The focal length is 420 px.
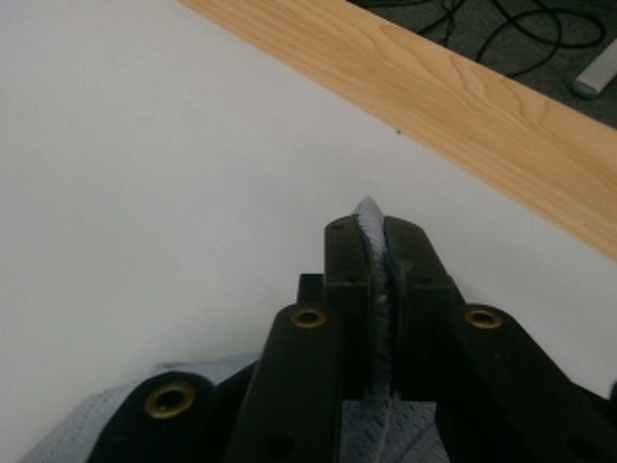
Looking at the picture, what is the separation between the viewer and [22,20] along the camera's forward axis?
29.1cm

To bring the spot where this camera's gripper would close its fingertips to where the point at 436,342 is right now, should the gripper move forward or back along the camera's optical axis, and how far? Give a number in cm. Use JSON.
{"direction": "back", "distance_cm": 3.6}

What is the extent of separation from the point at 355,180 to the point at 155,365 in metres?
0.117

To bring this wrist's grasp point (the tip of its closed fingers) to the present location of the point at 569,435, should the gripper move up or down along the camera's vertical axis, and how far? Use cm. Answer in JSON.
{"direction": "down", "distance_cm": 1.7}

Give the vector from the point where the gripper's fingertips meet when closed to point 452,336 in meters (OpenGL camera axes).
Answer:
(0.009, -0.011, 0.044)

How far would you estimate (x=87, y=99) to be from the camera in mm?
245

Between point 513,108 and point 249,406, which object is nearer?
point 249,406

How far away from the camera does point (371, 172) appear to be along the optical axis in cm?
20.1

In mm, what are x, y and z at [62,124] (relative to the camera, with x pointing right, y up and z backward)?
(-134, 59, -235)

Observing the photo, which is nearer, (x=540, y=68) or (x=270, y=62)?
(x=270, y=62)

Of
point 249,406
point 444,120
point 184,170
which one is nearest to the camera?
point 249,406

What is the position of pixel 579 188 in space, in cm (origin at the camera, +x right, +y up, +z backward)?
(14.2, 2.3, -21.2)

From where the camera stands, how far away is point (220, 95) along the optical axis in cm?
23.8

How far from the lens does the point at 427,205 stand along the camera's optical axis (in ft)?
0.622

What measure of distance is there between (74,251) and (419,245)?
0.162 m

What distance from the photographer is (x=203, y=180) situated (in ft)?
0.678

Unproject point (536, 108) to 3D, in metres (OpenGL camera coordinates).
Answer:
(0.137, 0.073, -0.243)

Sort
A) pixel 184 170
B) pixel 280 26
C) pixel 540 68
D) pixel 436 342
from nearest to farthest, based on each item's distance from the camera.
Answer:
pixel 436 342
pixel 184 170
pixel 280 26
pixel 540 68

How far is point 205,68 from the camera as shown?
0.827ft

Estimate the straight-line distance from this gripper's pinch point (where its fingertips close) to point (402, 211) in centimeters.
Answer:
8.4

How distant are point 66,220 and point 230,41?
14.5cm

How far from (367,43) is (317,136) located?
4.41 inches

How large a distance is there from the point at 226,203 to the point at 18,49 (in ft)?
0.637

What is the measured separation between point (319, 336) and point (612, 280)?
15.5 cm

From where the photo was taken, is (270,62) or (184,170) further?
(270,62)

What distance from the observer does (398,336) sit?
0.079 meters

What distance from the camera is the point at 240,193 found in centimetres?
20.1
